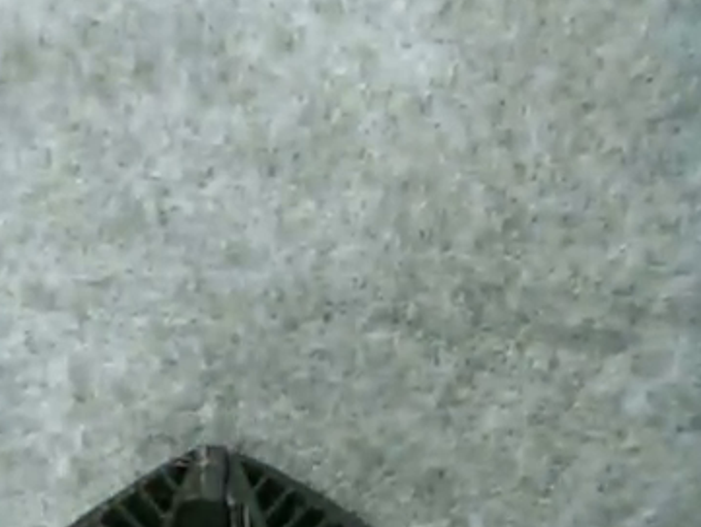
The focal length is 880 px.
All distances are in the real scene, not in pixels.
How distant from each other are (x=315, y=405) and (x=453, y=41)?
0.174 ft

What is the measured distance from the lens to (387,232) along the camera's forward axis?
0.402ft

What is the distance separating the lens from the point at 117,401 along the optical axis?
0.385 ft

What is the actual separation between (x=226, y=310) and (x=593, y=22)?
0.063 meters

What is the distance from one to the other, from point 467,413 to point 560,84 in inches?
1.83

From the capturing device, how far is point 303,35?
12.2cm

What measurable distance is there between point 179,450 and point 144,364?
13 millimetres

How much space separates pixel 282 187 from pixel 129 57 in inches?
1.07

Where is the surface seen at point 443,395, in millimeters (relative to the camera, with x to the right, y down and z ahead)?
(13, 18, 123)

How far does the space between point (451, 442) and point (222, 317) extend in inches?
1.41

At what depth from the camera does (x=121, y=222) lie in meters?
0.118

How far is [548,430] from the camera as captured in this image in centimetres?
12.4

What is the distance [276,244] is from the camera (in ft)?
0.396

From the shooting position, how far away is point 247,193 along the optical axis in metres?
0.121

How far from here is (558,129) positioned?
0.126 metres

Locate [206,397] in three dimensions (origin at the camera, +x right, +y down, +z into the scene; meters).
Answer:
(-0.020, 0.018, 0.119)

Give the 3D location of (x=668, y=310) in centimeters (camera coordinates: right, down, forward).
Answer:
(4.3, 0.7, 12.7)

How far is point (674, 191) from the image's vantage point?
0.128 meters
